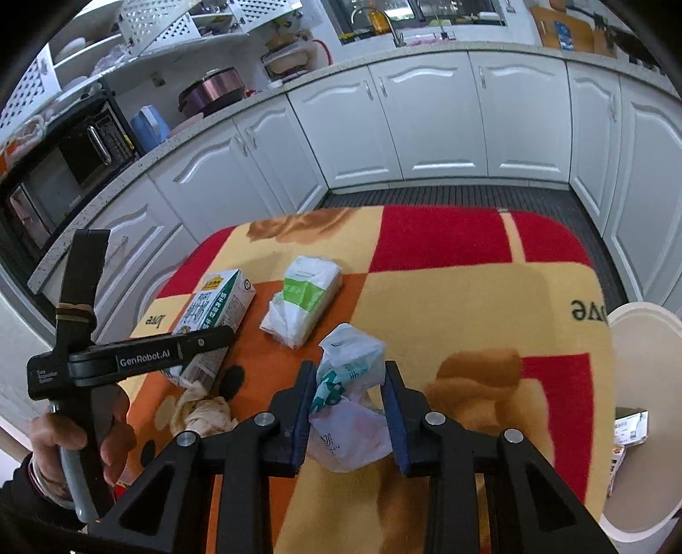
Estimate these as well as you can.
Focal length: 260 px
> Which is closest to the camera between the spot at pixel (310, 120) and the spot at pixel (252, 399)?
The spot at pixel (252, 399).
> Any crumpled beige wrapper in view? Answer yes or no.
Yes.
